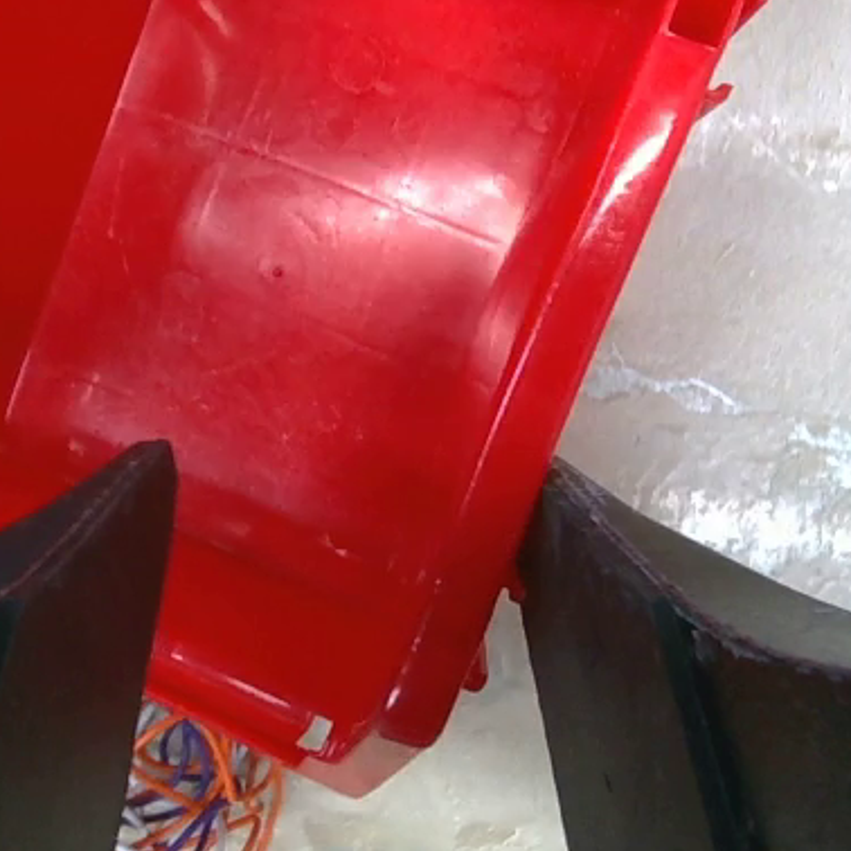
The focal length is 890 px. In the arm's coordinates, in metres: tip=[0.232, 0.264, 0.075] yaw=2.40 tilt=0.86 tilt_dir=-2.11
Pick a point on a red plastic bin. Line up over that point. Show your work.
Red plastic bin: pixel (233, 129)
Spot straight below the gripper: (393, 425)
Gap right in the image: about -0.037 m
Gap up in the image: about 0.068 m
Image right, in the arm's axes = (cos(yaw), sin(yaw)) = (cos(2.40), sin(2.40)) = (-0.737, 0.675)
Image up, in the arm's axes = (-sin(yaw), cos(yaw)) = (-0.675, -0.737)
Move = gap right * image right + gap up * image up = -0.037 * (-0.737, 0.675) + 0.068 * (-0.675, -0.737) = (-0.019, -0.075) m
Target = tip + move = (0.232, 0.264) + (-0.019, -0.075) = (0.213, 0.189) m
Distance to move = sqrt((-0.019)^2 + (-0.075)^2) = 0.077 m
Lined up before the move (within 0.02 m)? 0.077 >= 0.02, so no
